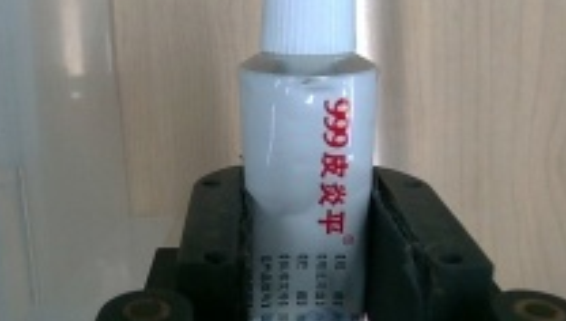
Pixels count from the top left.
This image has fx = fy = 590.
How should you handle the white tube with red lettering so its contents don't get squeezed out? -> Grip it gently.
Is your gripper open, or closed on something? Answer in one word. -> Closed
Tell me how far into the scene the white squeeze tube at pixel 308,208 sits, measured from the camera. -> ~3.7 inches
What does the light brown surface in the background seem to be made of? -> It seems to be made of wood or a wood-look material.
